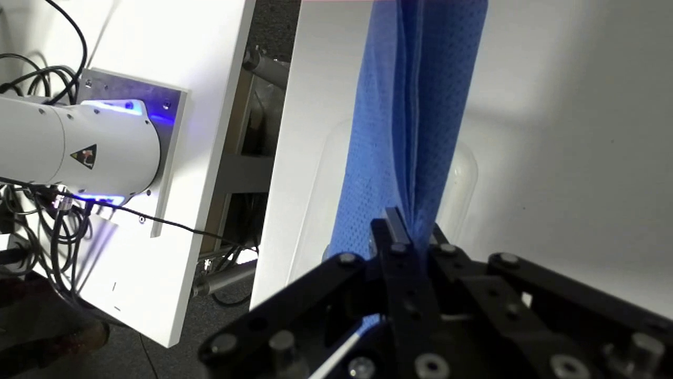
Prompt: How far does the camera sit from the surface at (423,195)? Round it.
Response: approx. 6 inches

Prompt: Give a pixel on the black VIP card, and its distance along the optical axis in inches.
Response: not visible

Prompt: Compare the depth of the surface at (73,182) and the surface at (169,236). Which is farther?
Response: the surface at (169,236)

